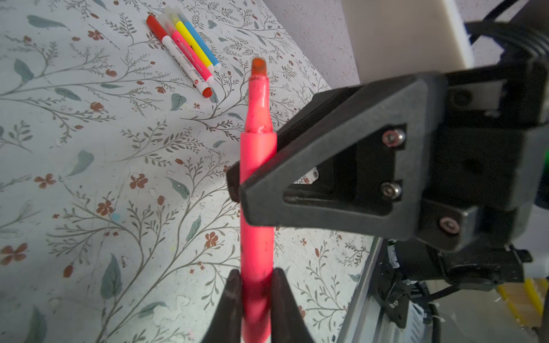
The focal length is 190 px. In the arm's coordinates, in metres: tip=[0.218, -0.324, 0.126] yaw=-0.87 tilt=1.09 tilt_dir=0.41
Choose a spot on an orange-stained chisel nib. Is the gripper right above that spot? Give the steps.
Orange-stained chisel nib: at (258, 66)
Spot straight below the gripper: (194, 288)
Gap right in the picture ≈ -0.026 m (as if seen from straight overhead; perspective puts the point's pixel right of the landing spot)
Gap up in the picture ≈ 0.077 m
Picture right, in the arm's axes = (cos(yaw), sin(yaw)) = (cos(-0.87), sin(-0.87)) = (0.645, -0.764)
Picture up, in the arm's axes = (-sin(yaw), cos(yaw)) = (0.764, 0.645)
Move = gap right * picture right + gap up * picture up = -0.026 * (0.645, -0.764) + 0.077 * (0.764, 0.645) = (0.042, 0.070) m
New position = tip + move = (0.218, -0.324) + (0.042, 0.070) = (0.260, -0.254) m
Length of the move = sqrt(0.042^2 + 0.070^2) = 0.082 m
Lined up (within 0.02 m)? 0.082 >= 0.02, so no
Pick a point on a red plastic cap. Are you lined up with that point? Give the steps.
Red plastic cap: at (153, 23)
Spot straight below the gripper: (194, 288)
Gap right in the picture ≈ -0.120 m
Gap up in the picture ≈ 0.330 m
Picture right, in the arm's axes = (cos(yaw), sin(yaw)) = (cos(-0.87), sin(-0.87)) = (0.645, -0.764)
Picture up, in the arm's axes = (-sin(yaw), cos(yaw)) = (0.764, 0.645)
Move = gap right * picture right + gap up * picture up = -0.120 * (0.645, -0.764) + 0.330 * (0.764, 0.645) = (0.175, 0.305) m
New position = tip + move = (0.218, -0.324) + (0.175, 0.305) = (0.393, -0.019) m
Length of the move = sqrt(0.175^2 + 0.305^2) = 0.352 m
Lined up (within 0.02 m)? 0.352 >= 0.02, so no
